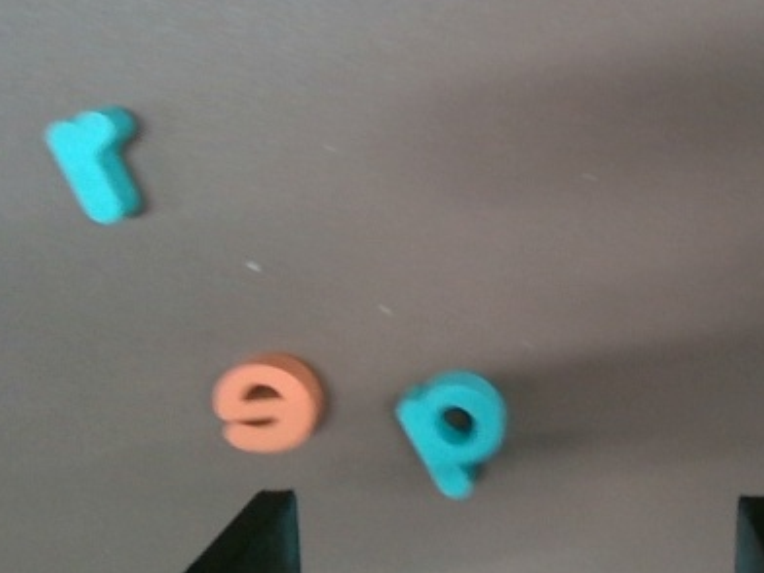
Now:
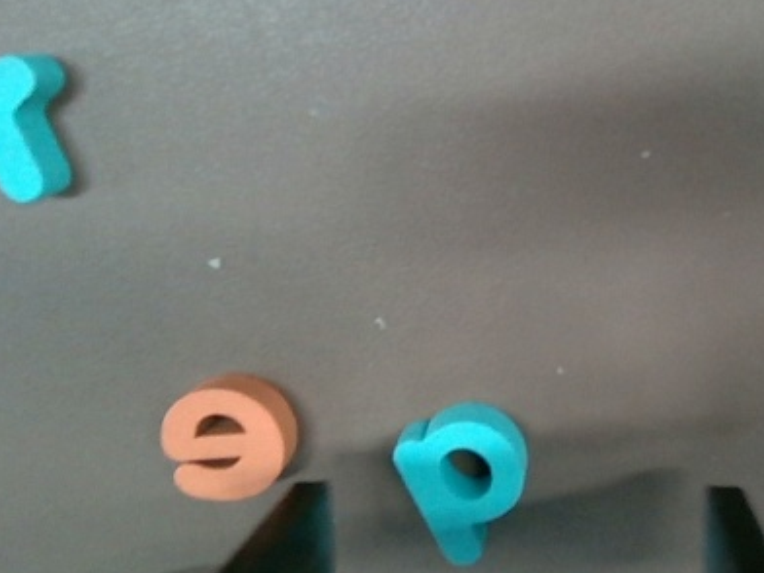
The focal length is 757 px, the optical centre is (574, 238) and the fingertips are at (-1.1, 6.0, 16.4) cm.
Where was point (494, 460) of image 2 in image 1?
[478, 415]
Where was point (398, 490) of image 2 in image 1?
[401, 438]
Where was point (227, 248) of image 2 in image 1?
[262, 251]
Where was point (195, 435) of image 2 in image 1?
[240, 400]
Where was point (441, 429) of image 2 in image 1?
[433, 392]
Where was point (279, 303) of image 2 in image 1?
[304, 294]
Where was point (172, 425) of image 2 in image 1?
[221, 393]
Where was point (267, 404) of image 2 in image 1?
[297, 375]
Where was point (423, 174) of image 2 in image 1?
[430, 168]
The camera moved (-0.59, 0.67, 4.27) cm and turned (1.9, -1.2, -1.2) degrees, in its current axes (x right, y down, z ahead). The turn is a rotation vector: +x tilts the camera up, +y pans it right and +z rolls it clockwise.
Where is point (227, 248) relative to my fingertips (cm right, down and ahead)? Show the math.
Same point in image 1: (262, 251)
Lens distortion: small
Without the rotation = (262, 251) rotated by (-1.9, 1.2, 1.2) degrees = (280, 270)
Parallax in x = 280 - 227 = 53 px
Pixels from centre = 280 - 574 = -294 px
Depth = (focal length * move right - pixels from centre * move ahead) / parallax = (757 * (-0.59) - (-294) * 4.27) / 53 = (-446.63 - (-1255.38)) / 53 = 808.75 / 53 = 15.3 cm
Right of the camera = (x - centre x) * depth / focal length = (227 - 574) * 15.3 / 757 = -7.0 cm
Down from the camera = (y - centre y) * depth / focal length = (248 - 238) * 15.3 / 757 = 0.2 cm
Offset = (right, down, depth) - fingertips = (-7.0, 0.2, 15.3) - (-1.1, 6.0, 16.4) = (-5.9, -5.8, -1.1) cm
If I closed now, would that point be between the fingertips? no
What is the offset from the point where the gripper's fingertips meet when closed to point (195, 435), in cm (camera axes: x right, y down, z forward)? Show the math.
Same point in image 1: (240, 400)
Lens distortion: small
Without the rotation = (240, 400) rotated by (-1.9, 1.2, 1.2) degrees = (253, 418)
Parallax in x = 253 - 195 = 58 px
Pixels from centre = 253 - 574 = -321 px
Depth = (focal length * move right - pixels from centre * move ahead) / parallax = (757 * (-0.59) - (-321) * 4.27) / 58 = (-446.63 - (-1370.67)) / 58 = 924.04 / 58 = 15.9 cm
Right of the camera = (x - centre x) * depth / focal length = (195 - 574) * 15.9 / 757 = -8.0 cm
Down from the camera = (y - centre y) * depth / focal length = (435 - 238) * 15.9 / 757 = 4.1 cm
Offset = (right, down, depth) - fingertips = (-8.0, 4.1, 15.9) - (-1.1, 6.0, 16.4) = (-6.9, -1.9, -0.5) cm
If I closed now, would that point be between the fingertips? no
